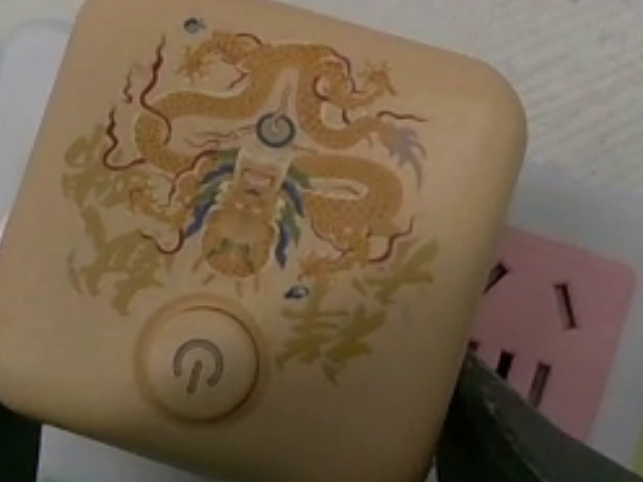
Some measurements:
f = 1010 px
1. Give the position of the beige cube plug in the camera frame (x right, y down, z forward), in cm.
[-0.7, 1.0, 11.0]
